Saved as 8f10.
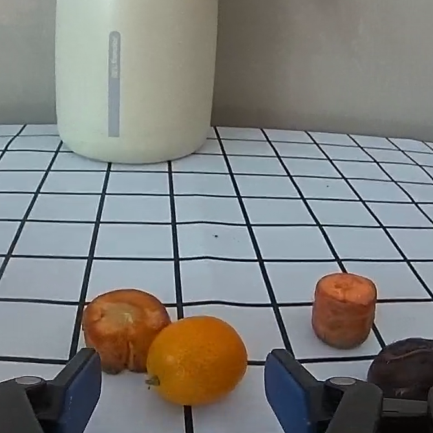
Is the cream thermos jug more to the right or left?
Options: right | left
left
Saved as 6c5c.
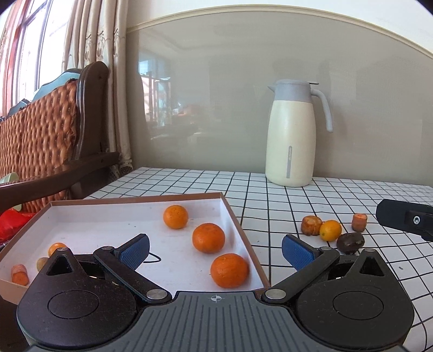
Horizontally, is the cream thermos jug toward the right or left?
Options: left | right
right
